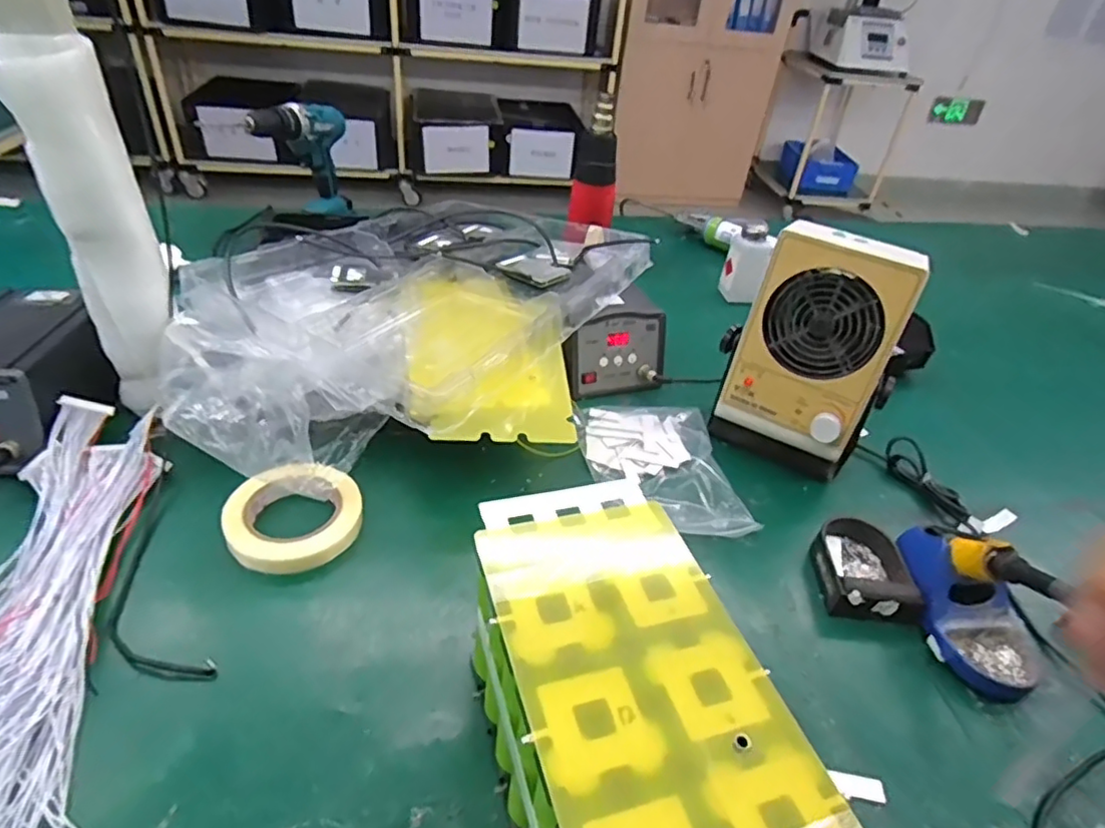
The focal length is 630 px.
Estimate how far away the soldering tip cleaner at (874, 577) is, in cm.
59.5
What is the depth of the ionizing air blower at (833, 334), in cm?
68.2
